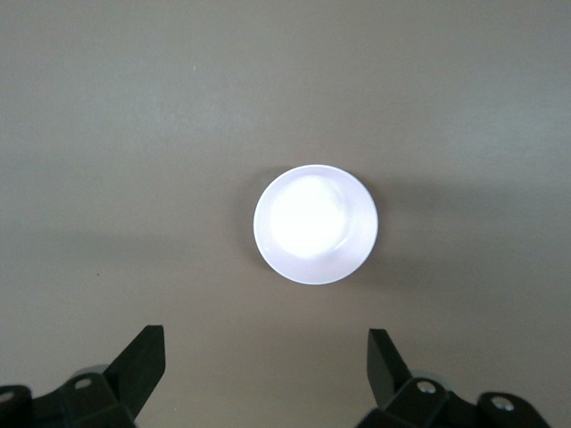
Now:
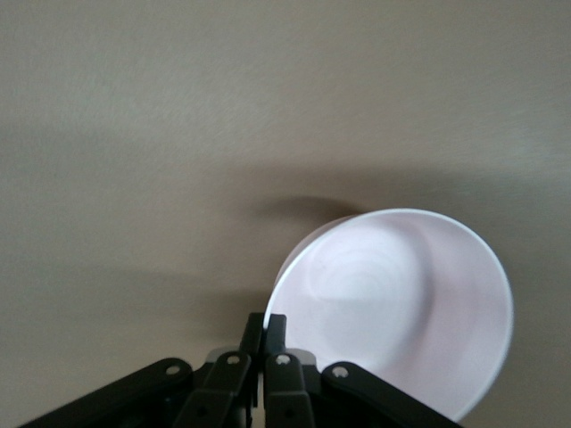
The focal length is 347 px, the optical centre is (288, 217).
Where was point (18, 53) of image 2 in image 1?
[130, 101]
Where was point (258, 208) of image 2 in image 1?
[253, 173]
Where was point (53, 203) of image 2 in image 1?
[147, 176]
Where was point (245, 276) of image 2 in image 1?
[248, 210]
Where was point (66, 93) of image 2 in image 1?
[153, 118]
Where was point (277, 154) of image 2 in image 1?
[262, 145]
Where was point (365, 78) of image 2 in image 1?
[304, 103]
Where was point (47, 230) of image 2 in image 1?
[144, 190]
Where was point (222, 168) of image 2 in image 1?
[234, 153]
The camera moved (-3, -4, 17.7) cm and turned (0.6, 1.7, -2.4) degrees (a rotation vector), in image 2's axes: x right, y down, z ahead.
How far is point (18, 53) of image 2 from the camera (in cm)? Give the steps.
Match in image 1: (130, 101)
Lens distortion: small
With the camera's turn undone = (130, 101) rotated by (-0.6, -1.7, 2.4) degrees = (123, 97)
Shift in x = 123 - 18 = 105 px
Pixels from centre = 123 - 288 = -165 px
Depth = (focal length * move right - pixels from centre * move ahead) / shift = (347 * (-3) - (-165) * 17.7) / 105 = (-1041 - (-2920.5)) / 105 = 1879.5 / 105 = 17.9 cm
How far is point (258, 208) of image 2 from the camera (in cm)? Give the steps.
Match in image 1: (253, 173)
Lens distortion: small
With the camera's turn undone = (253, 173) rotated by (-0.6, -1.7, 2.4) degrees = (244, 175)
Shift in y = 175 - 208 = -33 px
Pixels from centre = 175 - 217 = -42 px
Depth = (focal length * move down - pixels from centre * move ahead) / shift = (347 * (-4) - (-42) * 17.7) / (-33) = (-1388 - (-743.4)) / (-33) = -644.6 / (-33) = 19.5 cm
